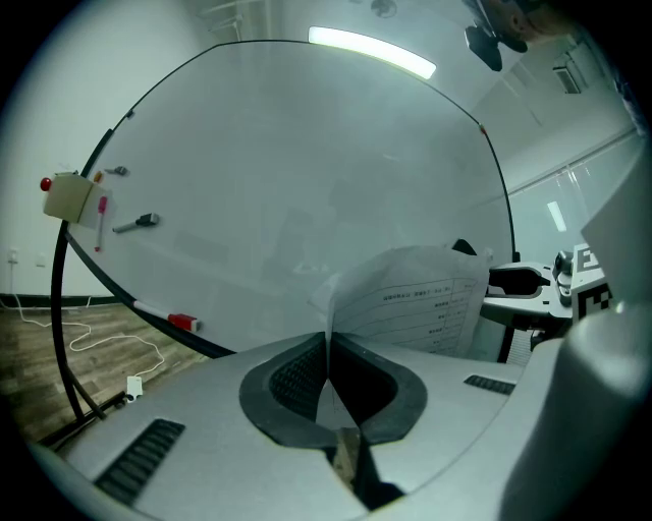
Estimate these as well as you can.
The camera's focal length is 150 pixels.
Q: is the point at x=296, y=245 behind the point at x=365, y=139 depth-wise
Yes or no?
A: No
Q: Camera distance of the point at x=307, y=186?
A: 0.183 meters
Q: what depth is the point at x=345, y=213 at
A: 0.186 meters
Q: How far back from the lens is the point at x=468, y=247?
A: 0.177 meters
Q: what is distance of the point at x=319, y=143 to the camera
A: 0.194 meters
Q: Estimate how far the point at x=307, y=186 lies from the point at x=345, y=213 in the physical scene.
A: 0.060 meters
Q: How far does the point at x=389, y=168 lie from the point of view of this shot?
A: 0.207 meters
